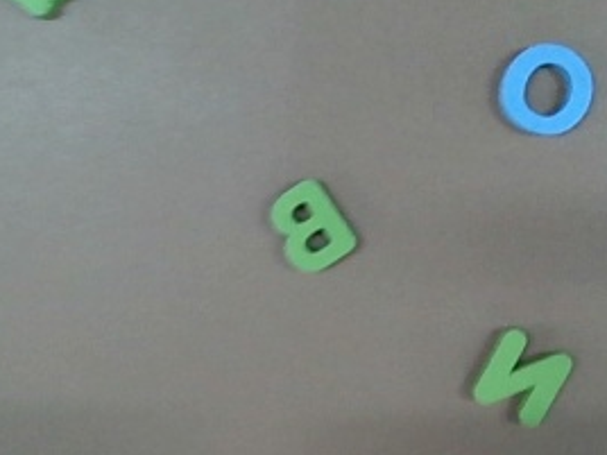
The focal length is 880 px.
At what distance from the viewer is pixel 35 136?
0.341 metres

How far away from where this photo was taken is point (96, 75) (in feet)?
1.108

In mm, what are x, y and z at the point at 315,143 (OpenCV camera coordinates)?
(5, -31, 335)

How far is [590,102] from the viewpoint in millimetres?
324

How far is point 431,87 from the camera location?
0.331m

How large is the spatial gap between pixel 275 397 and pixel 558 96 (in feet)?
0.519

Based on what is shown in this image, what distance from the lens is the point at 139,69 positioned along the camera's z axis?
0.337 meters

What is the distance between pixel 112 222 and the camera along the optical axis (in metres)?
0.342

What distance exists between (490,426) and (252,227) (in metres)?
0.122

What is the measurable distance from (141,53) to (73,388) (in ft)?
0.429

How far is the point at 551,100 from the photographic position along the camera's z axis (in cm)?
32.9

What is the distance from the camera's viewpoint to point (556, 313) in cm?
33.5

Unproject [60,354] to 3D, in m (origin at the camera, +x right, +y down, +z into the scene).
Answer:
(-0.094, 0.050, 0.347)

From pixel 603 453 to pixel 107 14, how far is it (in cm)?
25.4

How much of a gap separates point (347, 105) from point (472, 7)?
0.058 m

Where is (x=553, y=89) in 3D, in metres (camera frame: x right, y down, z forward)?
(0.094, -0.051, 0.328)

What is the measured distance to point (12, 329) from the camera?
1.140 feet

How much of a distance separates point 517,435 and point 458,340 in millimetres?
46
